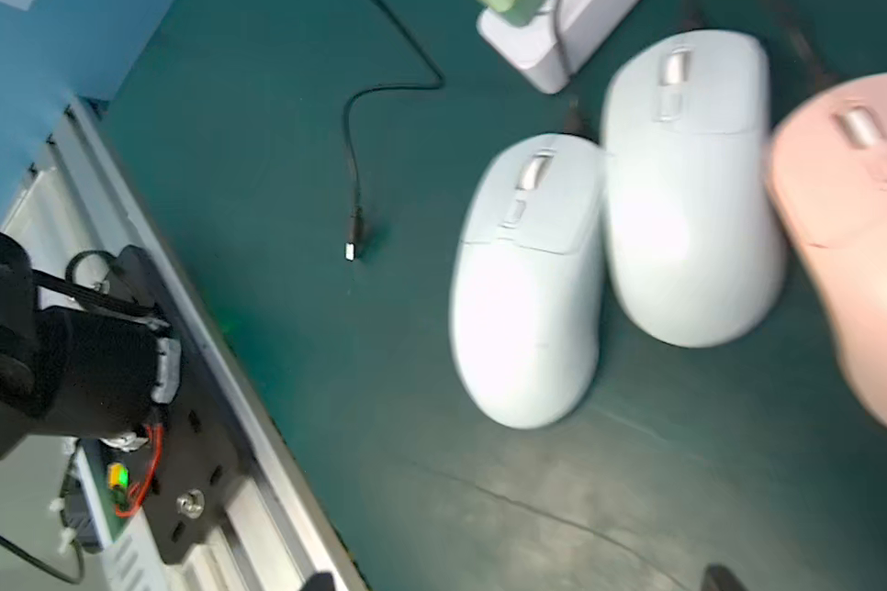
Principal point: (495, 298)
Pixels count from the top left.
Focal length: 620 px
Question: Suppose the camera sits at the origin with axes x forward, y right, z up. Where, in mm, is the white wireless mouse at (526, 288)?
Answer: (228, 9, -5)

